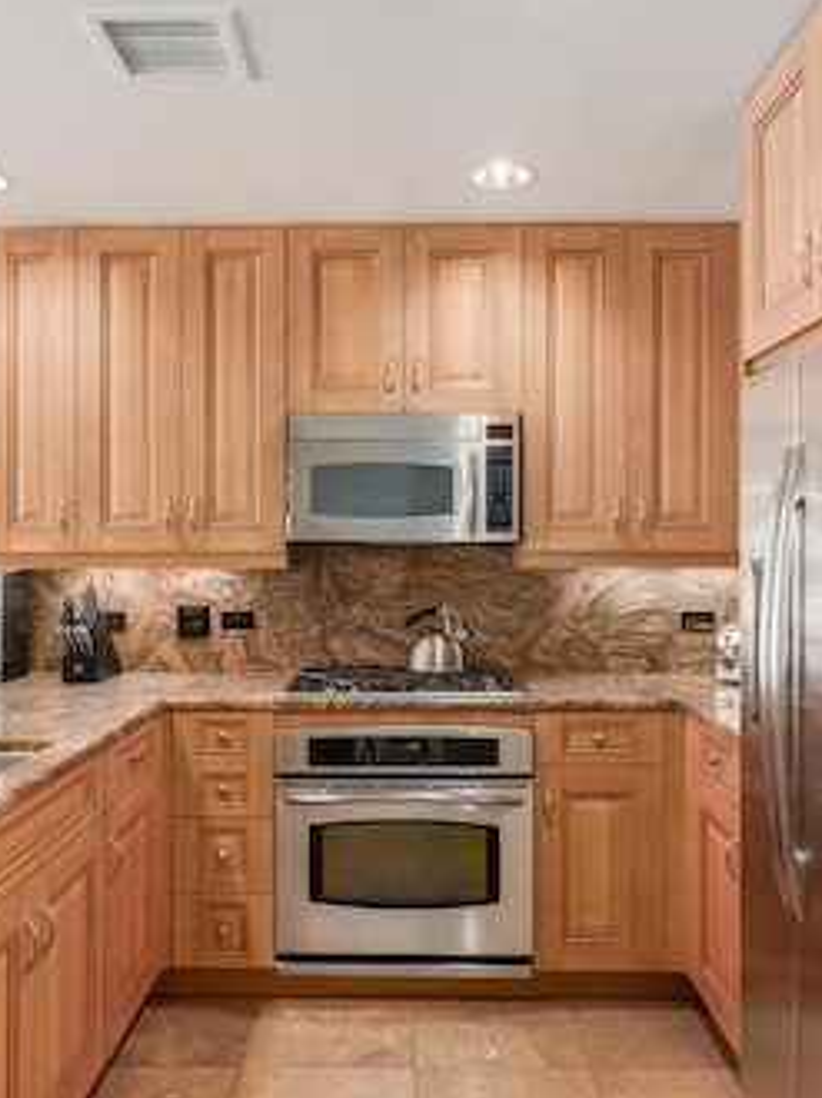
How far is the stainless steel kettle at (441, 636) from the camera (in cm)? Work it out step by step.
Opposite edges: (437, 606), (437, 674)
Physical span ≈ 23.0 cm
Apparent span = 674 - 606 = 68 px
Focal length ≈ 1040 px
Distance from the camera = focal length · physical span / apparent span = 1040 · 23.0 / 68 = 351.8 cm
